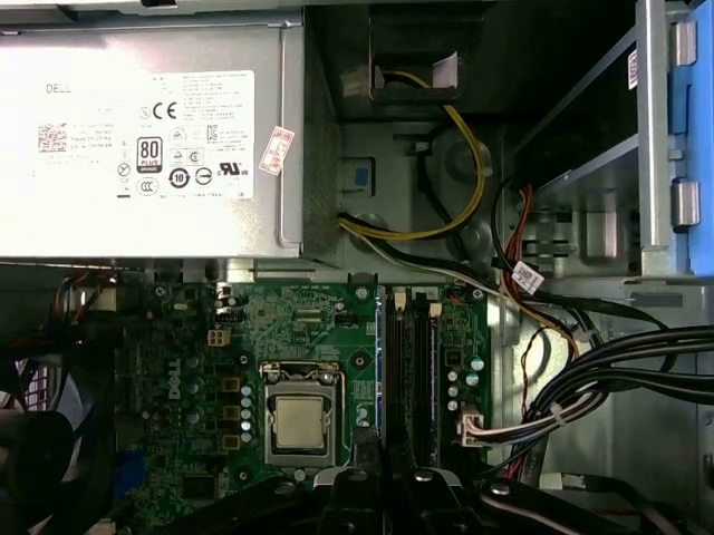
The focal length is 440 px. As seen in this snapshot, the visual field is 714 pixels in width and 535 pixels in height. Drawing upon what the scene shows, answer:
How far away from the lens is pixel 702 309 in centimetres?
23.1

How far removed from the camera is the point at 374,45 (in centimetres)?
14.3

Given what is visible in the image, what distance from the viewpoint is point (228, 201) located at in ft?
0.471

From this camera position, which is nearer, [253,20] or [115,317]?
[253,20]

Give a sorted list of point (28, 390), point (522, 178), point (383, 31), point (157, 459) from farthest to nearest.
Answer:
1. point (157, 459)
2. point (522, 178)
3. point (28, 390)
4. point (383, 31)

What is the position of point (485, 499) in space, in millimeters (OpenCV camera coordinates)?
(29, 51, 97)

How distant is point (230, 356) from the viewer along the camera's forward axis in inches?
11.22

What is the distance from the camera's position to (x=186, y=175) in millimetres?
145

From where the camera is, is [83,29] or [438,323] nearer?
[83,29]

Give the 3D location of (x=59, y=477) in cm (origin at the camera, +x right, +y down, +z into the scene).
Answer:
(-13.4, 9.3, 19.8)

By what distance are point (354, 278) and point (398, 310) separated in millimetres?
38

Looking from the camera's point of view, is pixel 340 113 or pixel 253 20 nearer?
pixel 253 20

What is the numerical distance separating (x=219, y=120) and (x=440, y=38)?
7.6 centimetres

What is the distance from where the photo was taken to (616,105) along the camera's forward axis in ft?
0.522

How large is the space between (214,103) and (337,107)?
0.120 m

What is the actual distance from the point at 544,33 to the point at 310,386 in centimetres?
22.0

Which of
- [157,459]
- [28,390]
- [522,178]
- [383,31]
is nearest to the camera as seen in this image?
[383,31]

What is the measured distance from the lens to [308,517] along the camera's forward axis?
0.101m

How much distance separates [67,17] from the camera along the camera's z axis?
0.143 meters

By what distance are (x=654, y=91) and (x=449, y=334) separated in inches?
6.95

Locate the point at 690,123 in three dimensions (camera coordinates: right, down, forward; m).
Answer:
(0.101, -0.045, 0.132)

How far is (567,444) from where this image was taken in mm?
286

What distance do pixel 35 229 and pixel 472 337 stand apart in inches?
9.03
